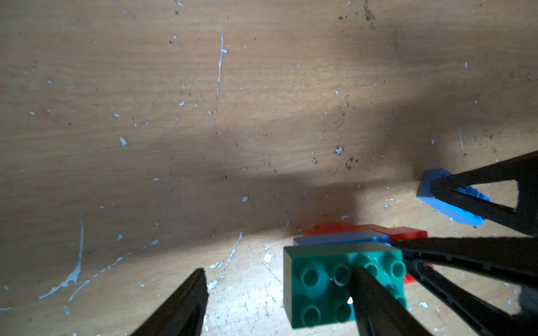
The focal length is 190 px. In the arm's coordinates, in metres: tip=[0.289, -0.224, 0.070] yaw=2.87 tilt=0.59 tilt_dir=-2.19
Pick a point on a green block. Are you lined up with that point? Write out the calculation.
Green block: at (316, 266)
Where the gripper would land: (274, 276)
Offset right in the picture ≈ 0.016 m
Offset up in the picture ≈ 0.009 m
Picture right, in the arm's axes = (cos(yaw), sin(yaw)) = (cos(2.87), sin(2.87)) = (-0.963, 0.268)
Picture up, in the arm's axes = (-sin(yaw), cos(yaw)) = (-0.268, -0.963)
Move = offset right · picture right + offset up · picture up = 0.016 · (-0.963, 0.268) + 0.009 · (-0.268, -0.963) = (-0.018, -0.004) m
New position = tip + move = (0.289, -0.224) + (-0.018, -0.004) = (0.271, -0.228) m
Length of the move = √((-0.018)² + (-0.004)²) = 0.018 m
Lined up (within 0.02 m)? 0.018 < 0.02, so yes
